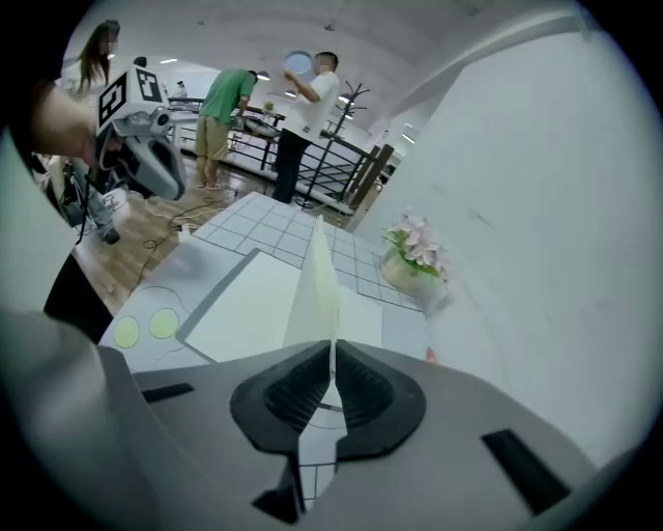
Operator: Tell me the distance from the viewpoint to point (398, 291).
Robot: 424 mm.
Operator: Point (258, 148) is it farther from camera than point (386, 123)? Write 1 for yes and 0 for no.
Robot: 0
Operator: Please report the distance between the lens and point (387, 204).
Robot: 1018 mm.
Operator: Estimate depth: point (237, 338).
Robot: 183 mm.
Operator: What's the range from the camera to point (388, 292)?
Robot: 402 mm.
